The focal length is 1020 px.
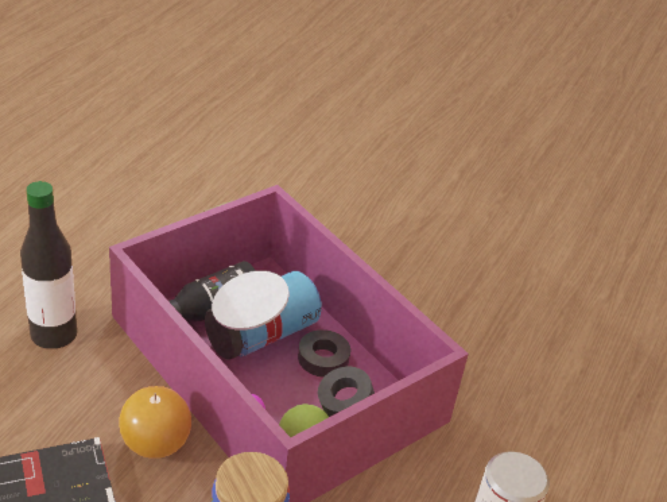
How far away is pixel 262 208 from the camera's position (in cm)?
139.5

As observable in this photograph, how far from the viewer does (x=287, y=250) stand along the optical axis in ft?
4.661

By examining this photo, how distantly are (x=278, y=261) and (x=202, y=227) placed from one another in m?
0.153

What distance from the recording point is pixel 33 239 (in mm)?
1190

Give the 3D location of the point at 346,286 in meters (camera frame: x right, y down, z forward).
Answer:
(0.017, 0.046, 1.330)

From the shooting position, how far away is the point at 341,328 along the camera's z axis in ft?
4.493

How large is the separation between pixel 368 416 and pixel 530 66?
106.8cm

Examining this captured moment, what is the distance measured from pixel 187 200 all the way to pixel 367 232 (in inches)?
10.91

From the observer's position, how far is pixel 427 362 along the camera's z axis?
48.91 inches

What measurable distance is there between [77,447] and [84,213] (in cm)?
45.1

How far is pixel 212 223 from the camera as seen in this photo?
4.422 ft

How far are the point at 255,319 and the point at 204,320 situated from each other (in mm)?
140

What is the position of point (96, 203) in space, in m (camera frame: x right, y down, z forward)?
(-0.356, -0.072, 1.525)

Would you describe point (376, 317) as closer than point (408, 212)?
Yes

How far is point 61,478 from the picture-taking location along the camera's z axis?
112.1 cm

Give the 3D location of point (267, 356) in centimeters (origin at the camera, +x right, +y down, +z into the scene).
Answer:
(-8.5, 13.6, 131.5)

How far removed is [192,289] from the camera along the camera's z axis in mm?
1322

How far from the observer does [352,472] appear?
1.178 metres

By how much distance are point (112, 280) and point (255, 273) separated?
183 millimetres
